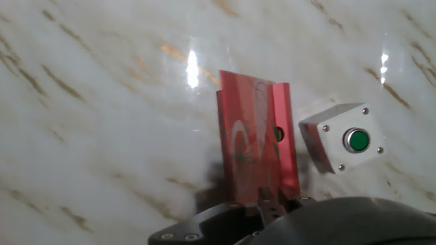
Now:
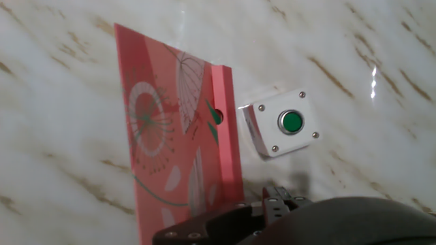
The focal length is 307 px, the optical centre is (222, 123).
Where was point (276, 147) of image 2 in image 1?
[342, 166]
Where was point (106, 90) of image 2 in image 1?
[168, 111]
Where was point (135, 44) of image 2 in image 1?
[229, 87]
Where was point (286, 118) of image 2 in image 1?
[353, 137]
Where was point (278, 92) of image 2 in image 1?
[335, 105]
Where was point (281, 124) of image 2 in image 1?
[347, 143]
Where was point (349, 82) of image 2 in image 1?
[406, 93]
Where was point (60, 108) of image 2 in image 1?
[126, 129]
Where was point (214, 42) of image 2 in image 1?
[271, 58]
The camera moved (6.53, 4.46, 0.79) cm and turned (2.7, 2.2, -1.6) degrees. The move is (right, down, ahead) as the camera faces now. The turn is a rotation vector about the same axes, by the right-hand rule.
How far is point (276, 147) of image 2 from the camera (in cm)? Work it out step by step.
Match in image 1: (342, 166)
Lens distortion: small
Without the rotation = (342, 166) rotated by (-2.7, -2.2, 1.6) degrees = (328, 183)
Parallax in x = 328 - 276 = 52 px
Pixels from centre = 328 - 222 = 106 px
Depth = (focal length * move right - pixels from centre * move ahead) / parallax = (307 * 6.53 - 106 * 0.79) / 52 = (2004.71 - 83.74) / 52 = 1920.97 / 52 = 36.9 cm
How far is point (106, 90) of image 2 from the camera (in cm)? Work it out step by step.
Match in image 1: (168, 111)
Lens distortion: small
Without the rotation = (168, 111) rotated by (-2.7, -2.2, 1.6) degrees = (156, 124)
Parallax in x = 156 - 106 = 50 px
Pixels from centre = 156 - 222 = -66 px
Depth = (focal length * move right - pixels from centre * move ahead) / parallax = (307 * 6.53 - (-66) * 0.79) / 50 = (2004.71 - (-52.14)) / 50 = 2056.85 / 50 = 41.1 cm
